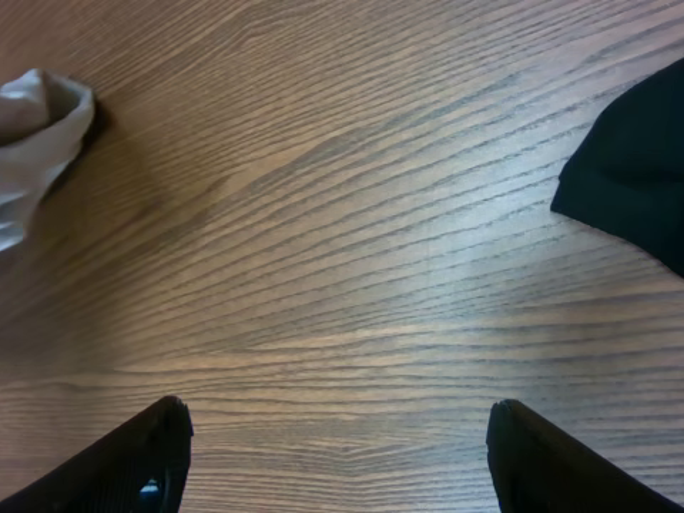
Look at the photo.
**Question:** I'm teleoperating. How do I nudge the gripper in its own frame to get to the black garment at pixel (679, 177), in inches? Just the number. Use signs: + is right and down and forward.
**Answer:** (+6.0, -0.7, +5.2)

